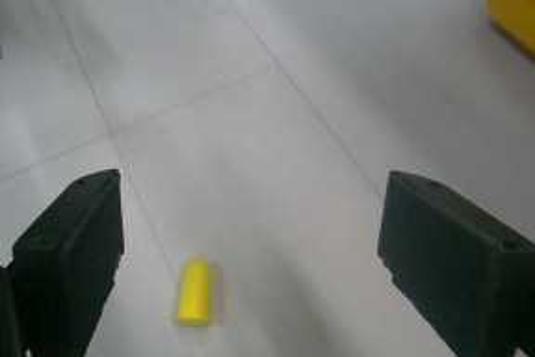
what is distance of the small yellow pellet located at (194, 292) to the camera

Somewhere near 6 inches.

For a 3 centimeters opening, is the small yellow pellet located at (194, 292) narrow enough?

Yes.

